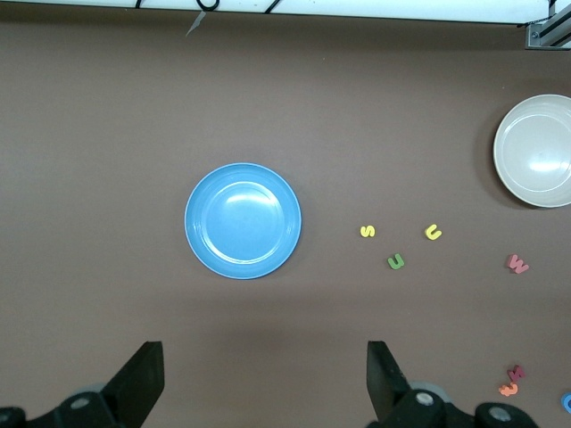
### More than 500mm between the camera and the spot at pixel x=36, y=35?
yep

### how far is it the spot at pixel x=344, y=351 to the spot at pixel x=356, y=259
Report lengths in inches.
6.5in

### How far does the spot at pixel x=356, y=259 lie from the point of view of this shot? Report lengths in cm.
61.4cm

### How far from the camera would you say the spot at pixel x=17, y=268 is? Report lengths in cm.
60.2cm

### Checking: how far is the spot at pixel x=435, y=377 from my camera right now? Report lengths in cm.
61.6cm

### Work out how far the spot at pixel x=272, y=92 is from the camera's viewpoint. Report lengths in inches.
24.1in

